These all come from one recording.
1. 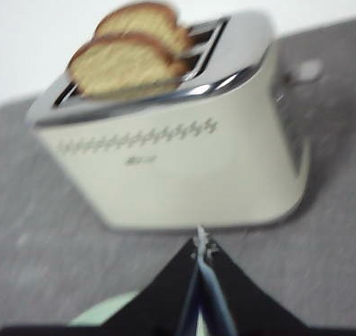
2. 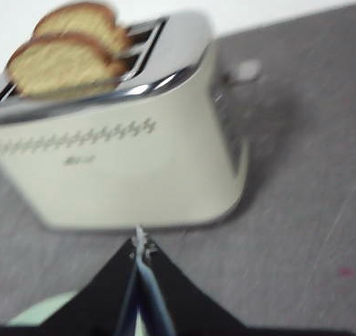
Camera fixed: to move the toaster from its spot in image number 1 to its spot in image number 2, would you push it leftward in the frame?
yes
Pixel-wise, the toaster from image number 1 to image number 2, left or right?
left
